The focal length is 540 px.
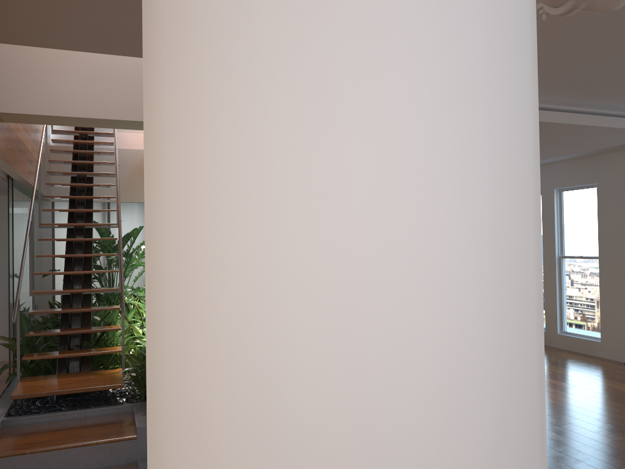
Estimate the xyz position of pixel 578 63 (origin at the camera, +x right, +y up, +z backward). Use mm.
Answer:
(1703, 1093, -3469)

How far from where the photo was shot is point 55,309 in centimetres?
495

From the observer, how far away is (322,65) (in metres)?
0.32

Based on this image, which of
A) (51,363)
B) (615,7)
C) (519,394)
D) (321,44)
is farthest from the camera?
(51,363)

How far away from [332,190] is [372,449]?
153 millimetres

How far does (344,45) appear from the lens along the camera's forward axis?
318mm

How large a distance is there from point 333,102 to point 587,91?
4445mm

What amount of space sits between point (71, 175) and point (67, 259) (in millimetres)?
1507

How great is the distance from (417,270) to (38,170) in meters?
6.14

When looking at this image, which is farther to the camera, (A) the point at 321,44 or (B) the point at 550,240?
(B) the point at 550,240

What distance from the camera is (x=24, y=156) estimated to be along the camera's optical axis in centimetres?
531

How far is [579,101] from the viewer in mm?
4399

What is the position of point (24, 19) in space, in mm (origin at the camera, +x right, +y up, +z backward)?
(-1415, 1055, -2655)

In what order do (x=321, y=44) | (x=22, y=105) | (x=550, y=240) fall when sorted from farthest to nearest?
(x=550, y=240) > (x=22, y=105) > (x=321, y=44)

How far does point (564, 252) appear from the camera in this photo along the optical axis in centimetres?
794

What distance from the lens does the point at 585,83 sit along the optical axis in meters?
3.90

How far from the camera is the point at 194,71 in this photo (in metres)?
0.35

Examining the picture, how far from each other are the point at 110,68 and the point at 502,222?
4.41m

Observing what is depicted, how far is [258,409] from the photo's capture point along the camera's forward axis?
1.07ft

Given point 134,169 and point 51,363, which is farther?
point 134,169

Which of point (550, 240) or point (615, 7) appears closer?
point (615, 7)

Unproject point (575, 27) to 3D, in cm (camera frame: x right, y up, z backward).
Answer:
(140, 110, -287)

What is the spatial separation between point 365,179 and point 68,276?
5.70 meters
